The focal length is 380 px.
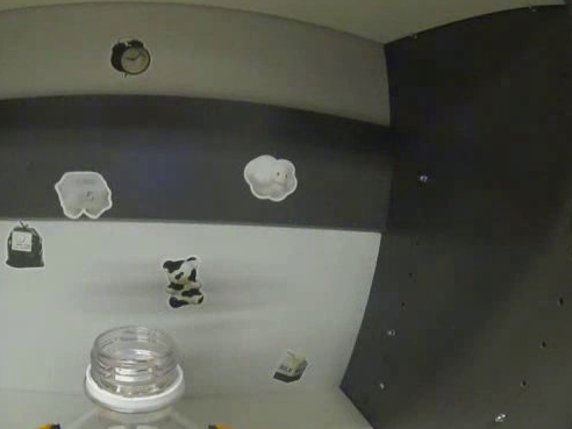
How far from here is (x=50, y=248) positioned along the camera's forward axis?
0.256 meters

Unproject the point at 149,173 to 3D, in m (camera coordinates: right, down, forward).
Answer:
(-0.106, -0.039, 0.280)

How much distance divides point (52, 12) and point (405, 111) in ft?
1.068

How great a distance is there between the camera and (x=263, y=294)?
0.334 meters

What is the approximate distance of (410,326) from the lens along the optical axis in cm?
30.9

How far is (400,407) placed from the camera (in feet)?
0.949

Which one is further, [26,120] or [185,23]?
[185,23]

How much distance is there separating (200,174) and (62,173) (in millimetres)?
112

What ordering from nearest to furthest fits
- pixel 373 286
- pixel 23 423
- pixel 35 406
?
pixel 23 423, pixel 35 406, pixel 373 286

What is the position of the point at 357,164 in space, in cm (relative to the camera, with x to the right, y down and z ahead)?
(7.0, -5.4, 35.0)

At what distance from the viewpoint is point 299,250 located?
34.0cm

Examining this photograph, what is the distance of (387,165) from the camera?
1.195 feet

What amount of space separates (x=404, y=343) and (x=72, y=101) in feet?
1.195

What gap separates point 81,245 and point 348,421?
324mm

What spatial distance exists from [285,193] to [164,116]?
0.408 feet

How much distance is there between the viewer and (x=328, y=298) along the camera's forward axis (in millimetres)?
363

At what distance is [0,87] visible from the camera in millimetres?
223

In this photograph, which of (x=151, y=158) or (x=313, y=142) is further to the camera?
(x=313, y=142)

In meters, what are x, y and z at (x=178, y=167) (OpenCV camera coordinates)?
(-0.084, -0.043, 0.288)

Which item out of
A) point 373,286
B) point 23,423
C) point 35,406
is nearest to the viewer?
point 23,423

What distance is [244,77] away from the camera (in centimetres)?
30.0

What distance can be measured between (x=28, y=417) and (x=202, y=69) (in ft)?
1.263

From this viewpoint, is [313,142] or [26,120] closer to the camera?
[26,120]
